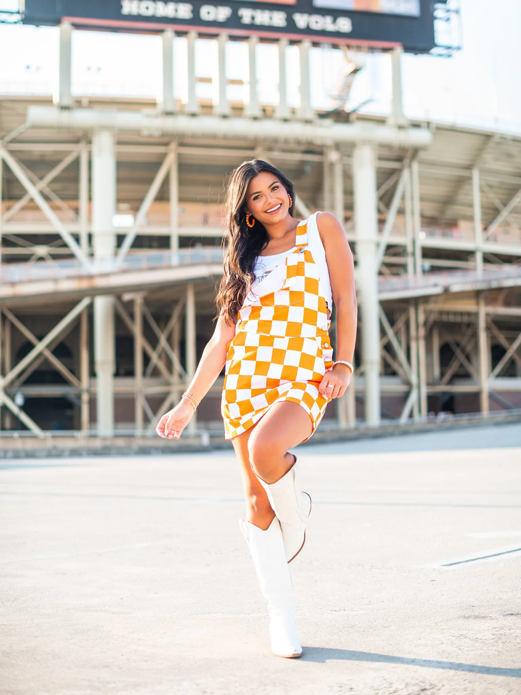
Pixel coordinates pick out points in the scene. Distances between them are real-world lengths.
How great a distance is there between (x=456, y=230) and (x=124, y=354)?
19.7 metres

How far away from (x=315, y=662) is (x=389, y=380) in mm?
38249

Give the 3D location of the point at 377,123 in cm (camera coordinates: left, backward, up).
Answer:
(-579, -3681, 1111)

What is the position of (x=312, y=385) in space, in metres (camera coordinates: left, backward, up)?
(-0.20, -2.81, -0.14)

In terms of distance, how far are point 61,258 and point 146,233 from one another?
7.16 meters

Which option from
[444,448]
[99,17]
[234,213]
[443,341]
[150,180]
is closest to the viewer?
[234,213]

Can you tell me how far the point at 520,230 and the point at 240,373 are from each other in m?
46.1

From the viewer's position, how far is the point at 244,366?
2.85m

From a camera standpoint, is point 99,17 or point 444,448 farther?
point 99,17

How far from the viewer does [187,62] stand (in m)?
31.8

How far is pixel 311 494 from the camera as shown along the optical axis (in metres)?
8.43

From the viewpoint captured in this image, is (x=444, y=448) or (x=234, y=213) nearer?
(x=234, y=213)

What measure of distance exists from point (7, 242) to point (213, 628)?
3960 cm

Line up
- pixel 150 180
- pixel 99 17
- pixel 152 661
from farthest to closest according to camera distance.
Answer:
pixel 150 180 → pixel 99 17 → pixel 152 661

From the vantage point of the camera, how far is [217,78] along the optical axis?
32.3 metres

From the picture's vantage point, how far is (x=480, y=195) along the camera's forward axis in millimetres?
44156

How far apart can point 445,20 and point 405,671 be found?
1485 inches

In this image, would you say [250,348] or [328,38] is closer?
[250,348]

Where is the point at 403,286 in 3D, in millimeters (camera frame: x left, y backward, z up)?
(-6870, -35719, 2910)

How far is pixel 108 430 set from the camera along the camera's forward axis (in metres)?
31.0

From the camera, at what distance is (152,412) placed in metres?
38.6

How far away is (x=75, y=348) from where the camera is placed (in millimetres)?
41781

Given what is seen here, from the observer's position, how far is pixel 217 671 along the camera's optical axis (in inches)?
94.7
